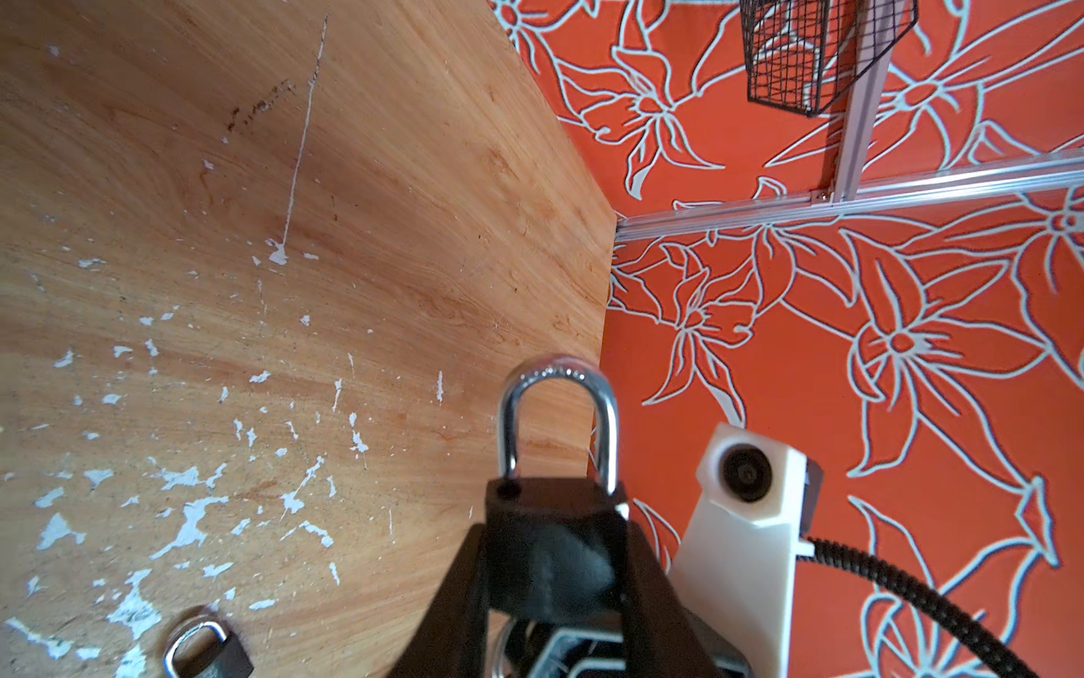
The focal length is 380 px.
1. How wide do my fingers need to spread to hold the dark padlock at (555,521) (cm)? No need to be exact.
about 3 cm
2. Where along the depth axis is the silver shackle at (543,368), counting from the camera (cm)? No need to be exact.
about 9 cm
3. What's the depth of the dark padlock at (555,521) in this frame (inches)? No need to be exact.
about 3 in
